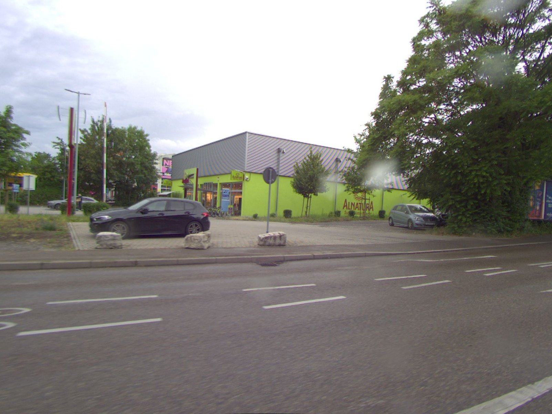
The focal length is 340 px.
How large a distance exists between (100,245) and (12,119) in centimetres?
1603

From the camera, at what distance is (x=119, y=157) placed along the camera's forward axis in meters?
48.4

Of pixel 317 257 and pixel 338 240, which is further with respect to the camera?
pixel 338 240

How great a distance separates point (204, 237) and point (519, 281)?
8188 mm

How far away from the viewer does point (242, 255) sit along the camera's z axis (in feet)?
30.7

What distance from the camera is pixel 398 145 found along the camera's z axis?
1862 cm

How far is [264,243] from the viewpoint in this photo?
1179 centimetres

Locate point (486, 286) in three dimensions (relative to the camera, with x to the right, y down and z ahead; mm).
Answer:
(4110, 1502, 6734)

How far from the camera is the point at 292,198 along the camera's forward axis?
3381cm

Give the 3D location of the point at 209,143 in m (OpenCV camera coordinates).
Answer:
(-7.44, -6.76, 37.60)

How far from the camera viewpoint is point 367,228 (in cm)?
1890

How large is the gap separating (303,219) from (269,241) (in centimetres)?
1230

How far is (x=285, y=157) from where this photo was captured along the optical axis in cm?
3296

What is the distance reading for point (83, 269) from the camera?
295 inches

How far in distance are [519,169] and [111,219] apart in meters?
19.0

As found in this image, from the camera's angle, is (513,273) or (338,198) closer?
(513,273)

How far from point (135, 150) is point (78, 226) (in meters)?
41.3

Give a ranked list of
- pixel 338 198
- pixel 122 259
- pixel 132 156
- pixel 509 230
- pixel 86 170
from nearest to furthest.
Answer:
pixel 122 259 < pixel 509 230 < pixel 338 198 < pixel 86 170 < pixel 132 156

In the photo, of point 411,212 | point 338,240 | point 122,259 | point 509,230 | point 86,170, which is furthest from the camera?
point 86,170

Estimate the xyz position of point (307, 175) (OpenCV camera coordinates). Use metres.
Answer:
(2.50, -2.41, 26.91)

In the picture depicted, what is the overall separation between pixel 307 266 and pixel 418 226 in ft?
53.3

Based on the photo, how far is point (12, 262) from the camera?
7414 mm

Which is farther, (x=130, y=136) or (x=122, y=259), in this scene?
(x=130, y=136)
